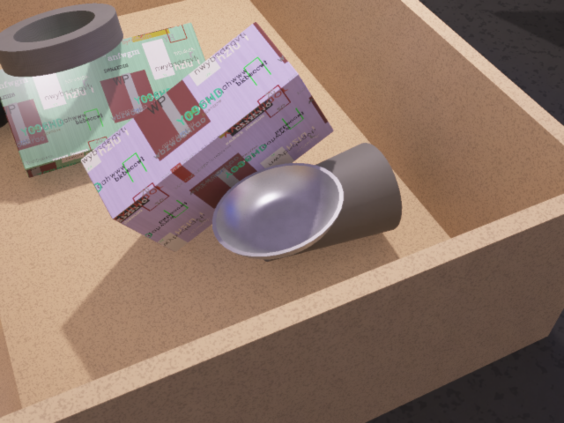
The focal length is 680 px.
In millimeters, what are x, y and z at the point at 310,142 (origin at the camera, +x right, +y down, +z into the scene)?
(23, -56, 546)

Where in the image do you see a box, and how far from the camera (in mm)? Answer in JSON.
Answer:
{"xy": [93, 97], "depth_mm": 637}

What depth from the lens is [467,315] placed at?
435mm

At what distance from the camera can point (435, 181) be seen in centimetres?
59.3

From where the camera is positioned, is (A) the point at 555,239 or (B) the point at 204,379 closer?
(B) the point at 204,379

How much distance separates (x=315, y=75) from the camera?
755 millimetres

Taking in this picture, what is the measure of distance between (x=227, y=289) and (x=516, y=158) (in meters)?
0.248

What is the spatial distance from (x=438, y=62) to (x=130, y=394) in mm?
353

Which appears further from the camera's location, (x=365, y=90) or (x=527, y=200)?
(x=365, y=90)

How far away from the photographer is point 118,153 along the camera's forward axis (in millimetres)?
496

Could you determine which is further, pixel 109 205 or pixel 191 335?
pixel 191 335

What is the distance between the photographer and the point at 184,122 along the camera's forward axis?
486mm

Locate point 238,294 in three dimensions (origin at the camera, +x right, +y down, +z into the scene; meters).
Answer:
(-0.036, 0.069, 0.557)

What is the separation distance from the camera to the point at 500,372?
0.515m

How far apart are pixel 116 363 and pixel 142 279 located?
0.259 ft

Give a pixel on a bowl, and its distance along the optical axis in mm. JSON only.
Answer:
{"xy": [278, 211], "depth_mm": 521}

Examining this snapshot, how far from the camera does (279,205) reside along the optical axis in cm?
52.6

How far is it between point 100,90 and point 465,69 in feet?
1.105

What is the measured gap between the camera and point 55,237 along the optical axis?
1.957 feet
